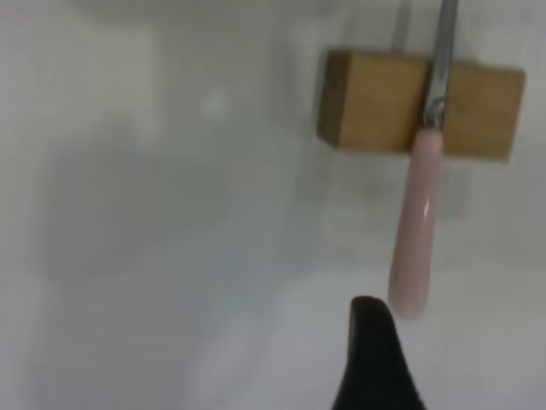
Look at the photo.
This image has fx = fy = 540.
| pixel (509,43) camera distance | 220 mm |
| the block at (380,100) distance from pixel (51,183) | 126 mm |
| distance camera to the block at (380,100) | 193 mm |
